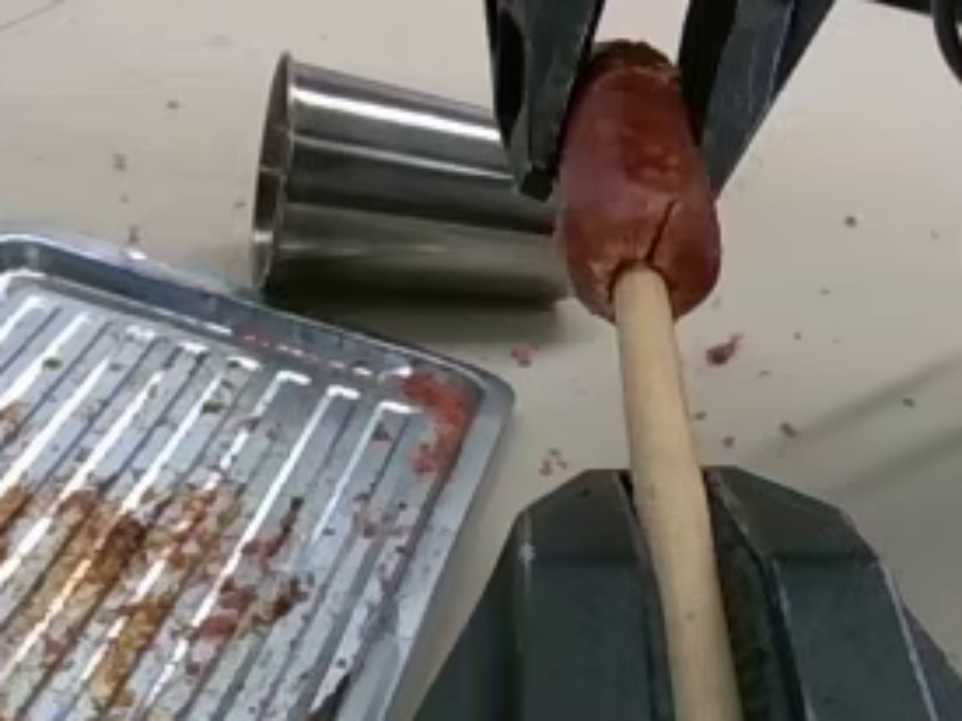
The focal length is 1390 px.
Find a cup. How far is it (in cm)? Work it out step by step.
Location: (397, 190)
Edge pixels: (409, 287), (417, 91)
Size in the image = √((417 - 409)² + (287 - 91)²) = 196 px
Actual size ≈ 5.0 cm
Distance from the camera = focal length · actual size / size in the image = 1390 · 5.0 / 196 = 35.5 cm
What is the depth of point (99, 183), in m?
0.39
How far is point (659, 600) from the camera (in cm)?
7.6
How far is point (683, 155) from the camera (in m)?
0.14
